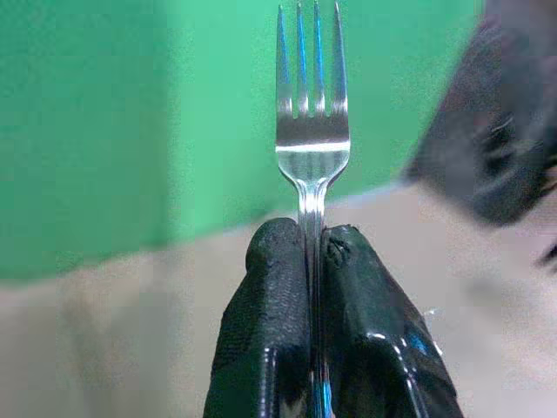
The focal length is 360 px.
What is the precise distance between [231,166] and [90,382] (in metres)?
0.187

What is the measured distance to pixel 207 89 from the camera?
0.256 m

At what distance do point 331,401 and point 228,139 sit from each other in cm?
24.9

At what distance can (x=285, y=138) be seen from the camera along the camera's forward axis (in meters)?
0.116

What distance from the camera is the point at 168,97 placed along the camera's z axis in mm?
242

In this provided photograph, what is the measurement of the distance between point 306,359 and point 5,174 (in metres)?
0.229

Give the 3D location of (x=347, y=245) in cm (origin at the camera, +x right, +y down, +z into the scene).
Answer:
(1.5, 0.8, 8.1)

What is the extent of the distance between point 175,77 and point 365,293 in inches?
8.60

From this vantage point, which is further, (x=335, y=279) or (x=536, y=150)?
(x=536, y=150)

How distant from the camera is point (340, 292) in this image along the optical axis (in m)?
0.068

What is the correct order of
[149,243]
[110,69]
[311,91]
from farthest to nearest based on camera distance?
[149,243] → [110,69] → [311,91]

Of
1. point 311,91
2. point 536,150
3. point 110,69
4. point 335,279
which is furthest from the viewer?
point 536,150

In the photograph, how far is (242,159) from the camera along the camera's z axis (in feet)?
1.031

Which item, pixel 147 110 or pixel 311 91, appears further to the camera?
pixel 147 110

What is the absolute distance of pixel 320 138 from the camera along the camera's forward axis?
115 millimetres

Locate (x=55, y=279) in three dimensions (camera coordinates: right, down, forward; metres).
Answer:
(-0.167, 0.052, 0.260)

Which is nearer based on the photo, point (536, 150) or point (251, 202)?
point (251, 202)

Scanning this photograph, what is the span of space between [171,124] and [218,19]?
78 millimetres

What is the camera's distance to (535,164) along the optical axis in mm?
808

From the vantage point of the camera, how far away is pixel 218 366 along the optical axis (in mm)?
59

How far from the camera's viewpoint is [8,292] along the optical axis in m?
0.241

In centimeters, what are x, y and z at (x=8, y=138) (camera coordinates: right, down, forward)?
(-15.5, -4.0, 20.0)

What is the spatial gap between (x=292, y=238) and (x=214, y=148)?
8.63 inches
